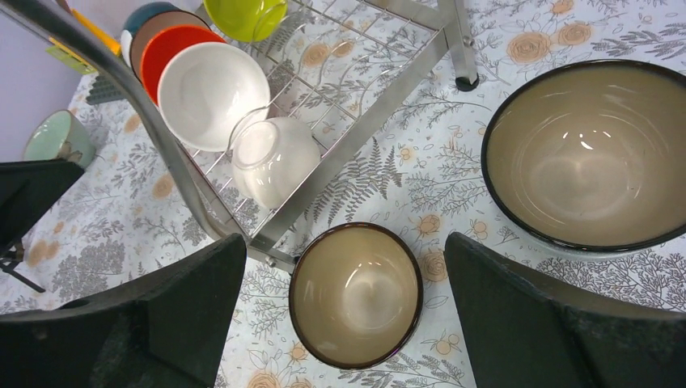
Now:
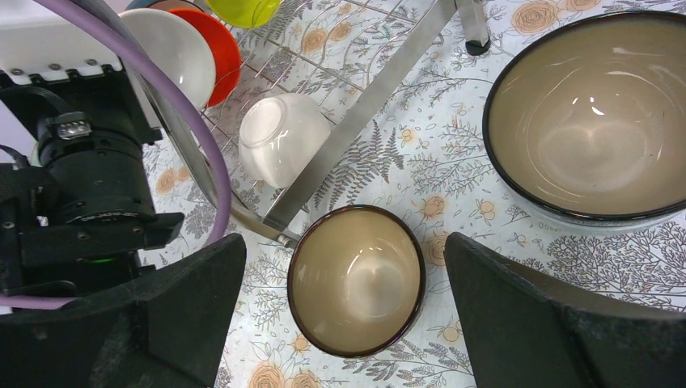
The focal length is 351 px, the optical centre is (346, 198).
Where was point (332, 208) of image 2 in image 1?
[331, 221]
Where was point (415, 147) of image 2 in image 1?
[413, 166]
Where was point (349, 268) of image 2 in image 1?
[348, 282]
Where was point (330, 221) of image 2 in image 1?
[331, 236]
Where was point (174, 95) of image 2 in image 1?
moved
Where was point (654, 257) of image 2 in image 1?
[631, 281]
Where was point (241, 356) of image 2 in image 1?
[238, 364]
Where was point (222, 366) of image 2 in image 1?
[218, 373]
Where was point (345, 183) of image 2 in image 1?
[344, 197]
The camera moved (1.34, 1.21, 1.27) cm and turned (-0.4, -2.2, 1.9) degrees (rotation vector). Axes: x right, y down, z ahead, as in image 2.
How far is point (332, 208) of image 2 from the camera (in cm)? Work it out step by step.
In image 1: (331, 221)
Lens distortion: small
With the camera's turn undone = (331, 221) rotated by (0.4, 2.2, -1.9) degrees = (345, 219)
Disparity in x = 345 - 332 = 13 px
Pixels from centre = 345 - 346 = -1 px
Depth = (focal length * move right - pixels from centre * move ahead) / disparity = (351 * 1.34 - (-1) * 1.27) / 13 = (470.34 - (-1.27)) / 13 = 471.61 / 13 = 36.3 cm
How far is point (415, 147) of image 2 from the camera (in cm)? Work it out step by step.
In image 1: (413, 166)
Lens distortion: small
With the camera's turn undone = (413, 166) rotated by (0.4, 2.2, -1.9) degrees = (426, 161)
Disparity in y = 161 - 147 = 14 px
Pixels from centre = 161 - 198 = -37 px
Depth = (focal length * move down - pixels from centre * move ahead) / disparity = (351 * 1.21 - (-37) * 1.27) / 14 = (424.71 - (-46.99)) / 14 = 471.7 / 14 = 33.7 cm
